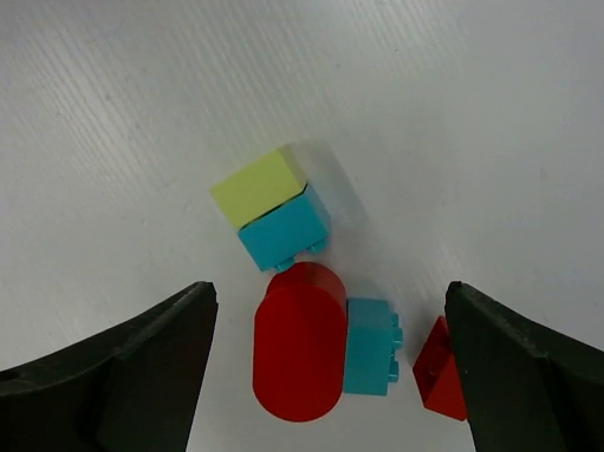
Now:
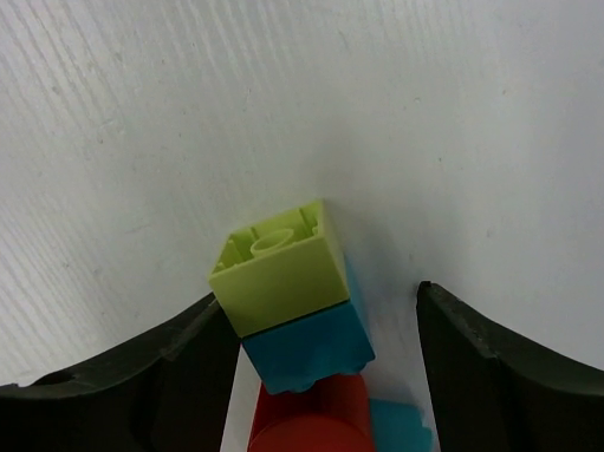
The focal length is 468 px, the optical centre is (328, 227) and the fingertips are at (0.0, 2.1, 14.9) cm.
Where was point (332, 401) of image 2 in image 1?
[310, 277]
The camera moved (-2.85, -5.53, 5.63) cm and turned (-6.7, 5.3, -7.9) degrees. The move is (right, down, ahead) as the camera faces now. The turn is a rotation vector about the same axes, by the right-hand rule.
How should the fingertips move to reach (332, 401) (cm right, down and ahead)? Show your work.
Match in image 1: (310, 277)
Lens distortion: small
With the camera's turn undone = (310, 277) rotated by (6.7, -5.3, 7.9) degrees = (264, 216)
Parallax in y = 216 − 401 = -185 px
Pixels from centre = 216 − 227 = -11 px
Depth = (focal length × move down − pixels from centre × move ahead) / parallax = (468 × (-5.53) − (-11) × 5.63) / (-185) = (-2588.04 − (-61.93)) / (-185) = -2526.11 / (-185) = 13.7 cm
Right of the camera = (x − centre x) × depth / focal length = (332 − 328) × 13.7 / 468 = 0.1 cm
Down from the camera = (y − centre y) × depth / focal length = (401 − 227) × 13.7 / 468 = 5.1 cm
Offset = (right, down, depth) − fingertips = (0.1, 5.1, 13.7) − (0.0, 2.1, 14.9) = (0.1, 3.0, -1.2) cm
Would the fingertips close on that exact spot? maybe
